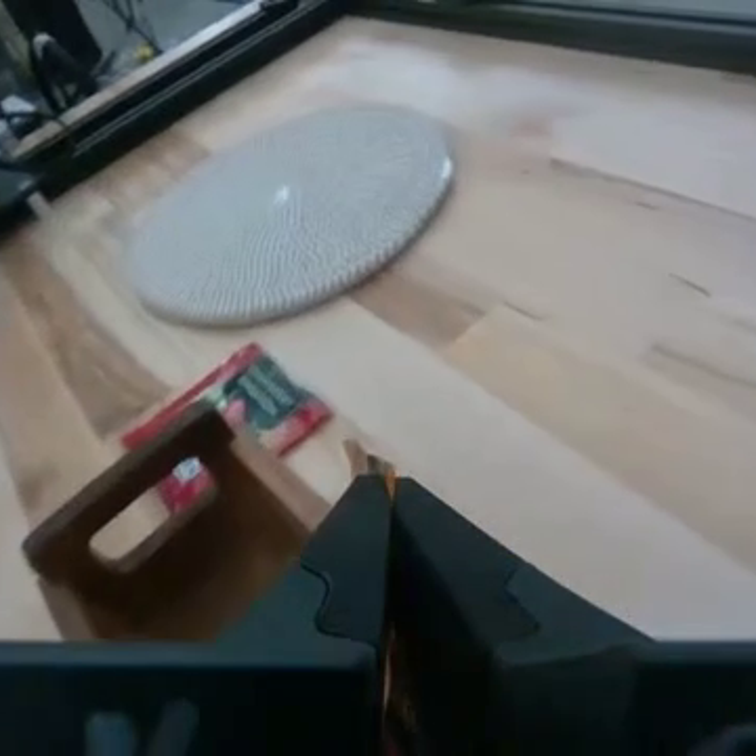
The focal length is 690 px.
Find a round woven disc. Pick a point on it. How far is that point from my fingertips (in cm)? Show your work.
Where the fingertips would meet: pixel (386, 498), depth ≈ 10.9 cm
Round woven disc: pixel (301, 208), depth ≈ 37.8 cm
Ahead = object depth - fingertip depth = 37.8 - 10.9 = 26.9 cm
Right of the fingertips ≈ -2.1 cm
Down from the fingertips ≈ -11.4 cm
Distance = √(ahead² + right² + down²) = √(26.9² + (-2.1)² + (-11.4)²) = 29.3 cm
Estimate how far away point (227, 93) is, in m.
0.56
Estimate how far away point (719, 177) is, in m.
0.29
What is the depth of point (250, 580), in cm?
23.0
